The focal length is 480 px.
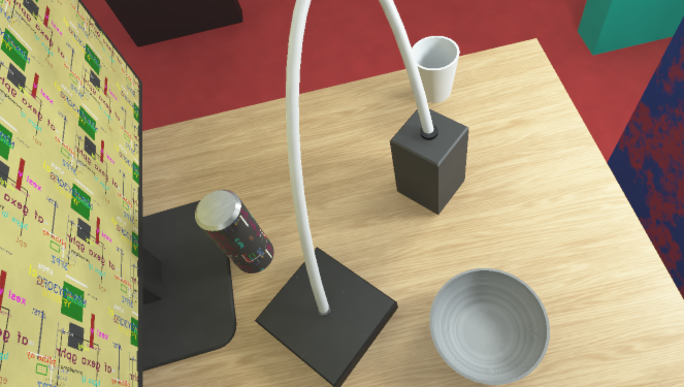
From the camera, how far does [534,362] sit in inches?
19.12

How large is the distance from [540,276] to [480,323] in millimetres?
96

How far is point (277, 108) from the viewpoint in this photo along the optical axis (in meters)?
0.784

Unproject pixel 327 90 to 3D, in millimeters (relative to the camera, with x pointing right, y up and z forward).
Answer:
(-23, 169, 786)

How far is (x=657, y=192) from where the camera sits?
97.7 cm

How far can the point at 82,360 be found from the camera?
42.7 centimetres

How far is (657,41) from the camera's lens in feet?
4.881

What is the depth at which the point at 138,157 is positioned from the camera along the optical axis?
0.664m

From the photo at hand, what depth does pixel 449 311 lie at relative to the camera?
552mm

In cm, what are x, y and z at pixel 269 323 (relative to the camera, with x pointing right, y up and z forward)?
(-8.5, -15.4, 57.2)

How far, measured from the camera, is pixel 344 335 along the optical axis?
549 mm

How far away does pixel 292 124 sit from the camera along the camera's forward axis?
1.529 feet

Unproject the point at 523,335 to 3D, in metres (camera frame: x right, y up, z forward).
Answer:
(0.204, -0.160, 0.527)

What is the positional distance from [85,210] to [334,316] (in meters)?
0.290
